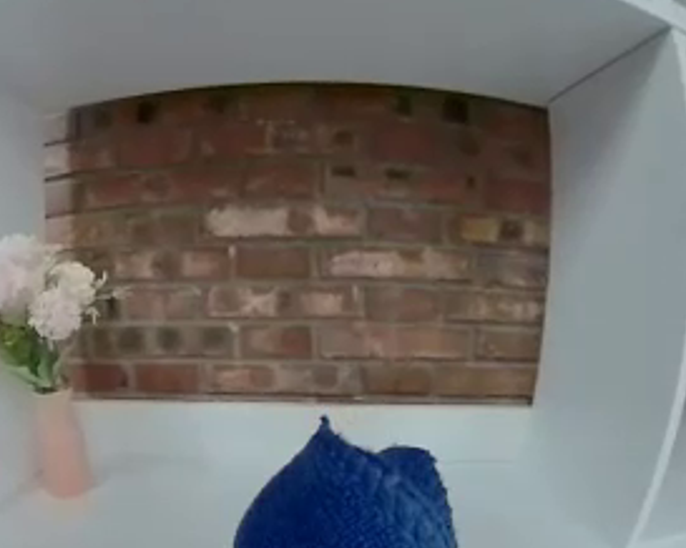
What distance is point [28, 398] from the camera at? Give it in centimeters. 36.4 cm.
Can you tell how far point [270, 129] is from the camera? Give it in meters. Roughly 0.568 m from the viewpoint.
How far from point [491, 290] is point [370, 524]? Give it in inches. Close to 22.8 in.
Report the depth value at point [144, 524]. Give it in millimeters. Approximately 291 mm.
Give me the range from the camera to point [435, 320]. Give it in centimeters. It's about 58.8 cm away.
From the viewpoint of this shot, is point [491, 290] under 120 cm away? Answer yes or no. yes
